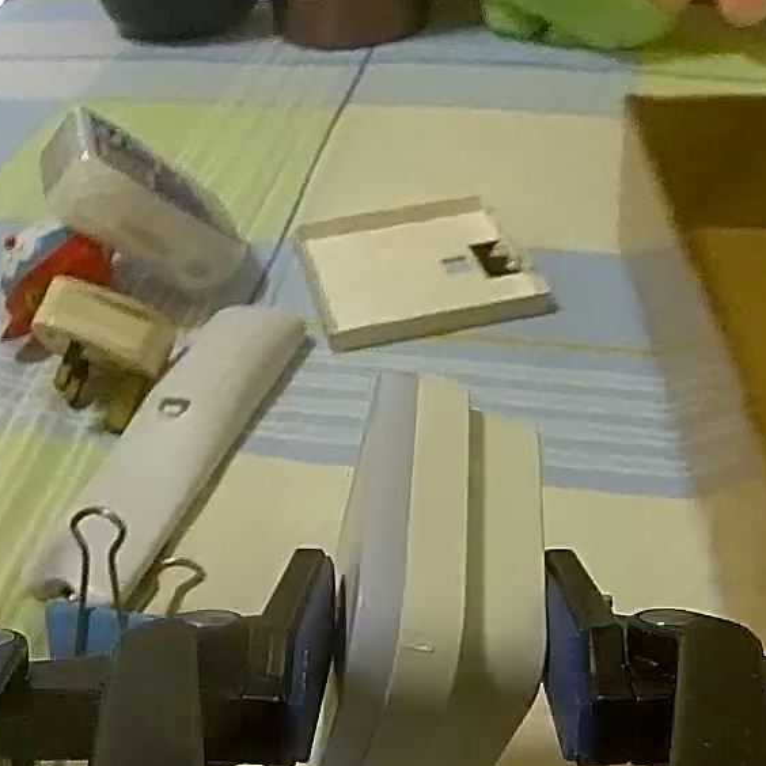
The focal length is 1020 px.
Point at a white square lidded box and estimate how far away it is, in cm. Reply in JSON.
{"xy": [431, 560], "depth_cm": 12.1}
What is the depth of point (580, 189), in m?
0.472
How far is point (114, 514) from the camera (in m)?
0.296
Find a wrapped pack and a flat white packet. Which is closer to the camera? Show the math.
Wrapped pack: at (139, 200), depth ~ 37.3 cm
Flat white packet: at (424, 275), depth ~ 41.3 cm
Depths: 37.3 < 41.3
Closer to the camera: wrapped pack
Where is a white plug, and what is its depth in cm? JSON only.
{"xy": [105, 342], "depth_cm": 33.1}
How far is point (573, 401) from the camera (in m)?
0.347
